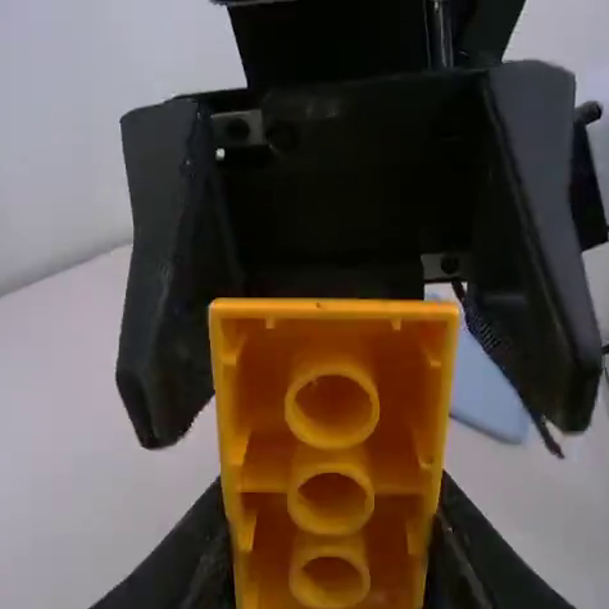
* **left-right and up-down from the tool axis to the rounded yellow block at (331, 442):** left: 0.0 cm, then up: 2.4 cm
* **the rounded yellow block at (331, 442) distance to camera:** 7.2 cm
